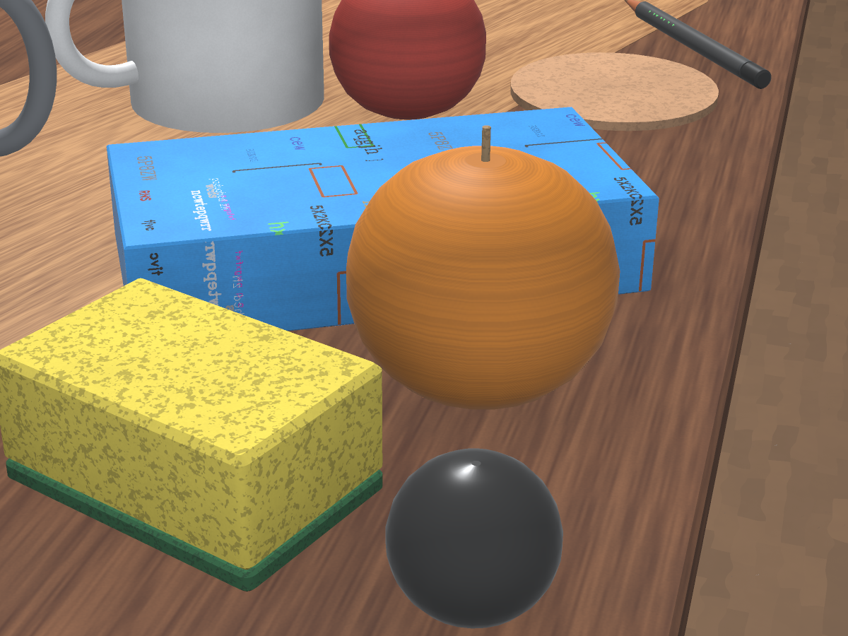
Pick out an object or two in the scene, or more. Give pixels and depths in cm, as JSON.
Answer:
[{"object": "ball", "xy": [474, 538], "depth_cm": 33.9}, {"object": "sponge", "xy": [193, 428], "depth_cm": 36.7}]

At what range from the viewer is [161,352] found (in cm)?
40.0

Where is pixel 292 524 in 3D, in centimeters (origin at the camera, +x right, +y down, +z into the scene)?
(-3.4, 5.3, 38.1)

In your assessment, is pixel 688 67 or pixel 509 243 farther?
pixel 688 67

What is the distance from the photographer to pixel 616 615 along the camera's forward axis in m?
0.368

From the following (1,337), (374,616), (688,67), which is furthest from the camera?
(688,67)

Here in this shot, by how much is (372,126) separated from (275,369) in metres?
0.188

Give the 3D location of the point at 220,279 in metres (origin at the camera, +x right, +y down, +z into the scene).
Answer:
(-0.065, -0.012, 0.479)

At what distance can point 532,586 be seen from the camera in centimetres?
34.6

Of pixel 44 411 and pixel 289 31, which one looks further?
pixel 289 31

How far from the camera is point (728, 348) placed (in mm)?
487

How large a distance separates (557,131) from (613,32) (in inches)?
9.67

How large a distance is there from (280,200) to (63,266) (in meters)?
0.092

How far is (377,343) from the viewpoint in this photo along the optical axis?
43.0 cm

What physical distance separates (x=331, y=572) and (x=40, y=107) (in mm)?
260

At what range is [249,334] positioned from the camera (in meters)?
0.410

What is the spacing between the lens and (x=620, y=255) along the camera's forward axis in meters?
0.511

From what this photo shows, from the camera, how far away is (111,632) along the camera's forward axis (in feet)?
1.186
